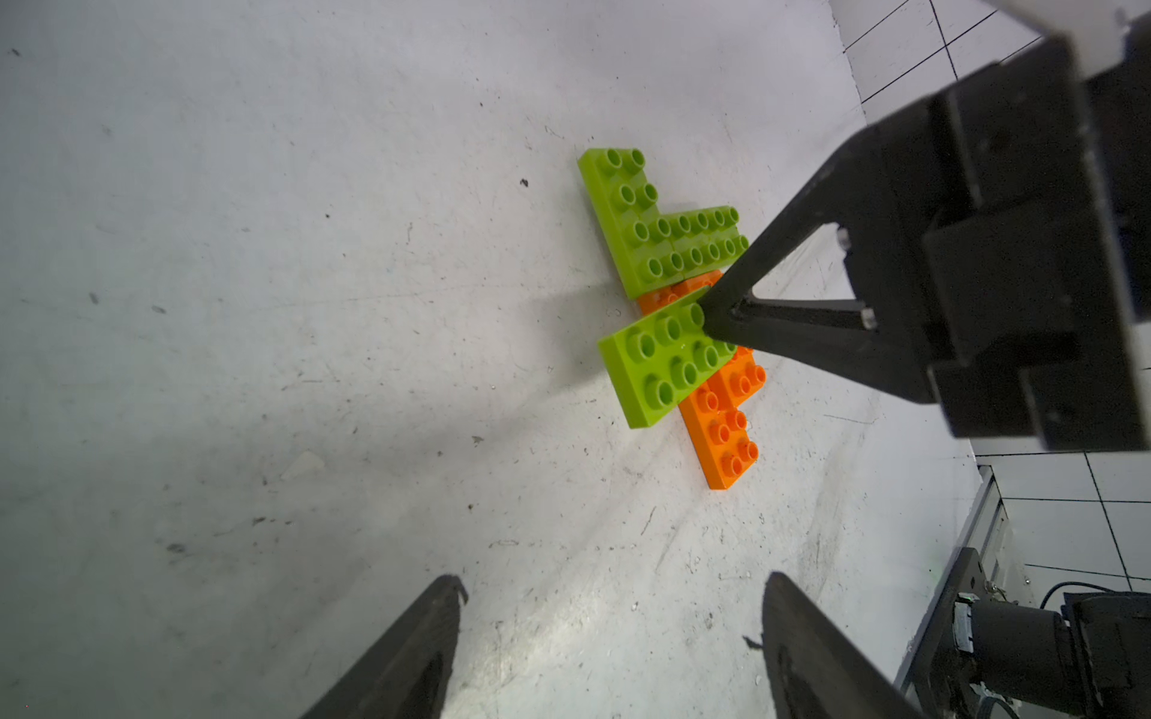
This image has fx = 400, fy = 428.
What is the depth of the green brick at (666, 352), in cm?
13.2
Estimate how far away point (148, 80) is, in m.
0.104
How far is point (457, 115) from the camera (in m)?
0.157
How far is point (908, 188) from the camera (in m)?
0.090
